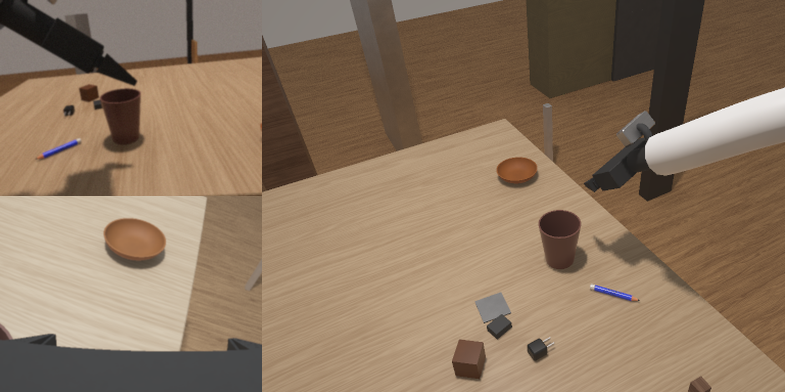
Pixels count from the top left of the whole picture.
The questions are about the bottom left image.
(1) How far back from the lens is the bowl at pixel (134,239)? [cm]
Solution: 47.5 centimeters
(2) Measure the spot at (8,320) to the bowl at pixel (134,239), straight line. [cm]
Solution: 26.4 centimeters
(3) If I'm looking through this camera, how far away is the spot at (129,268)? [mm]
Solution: 428 millimeters
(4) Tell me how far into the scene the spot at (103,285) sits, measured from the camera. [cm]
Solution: 39.5 centimeters
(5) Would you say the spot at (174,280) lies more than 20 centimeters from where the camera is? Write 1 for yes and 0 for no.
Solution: 1
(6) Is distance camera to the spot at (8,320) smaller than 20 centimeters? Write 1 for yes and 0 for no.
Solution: 0
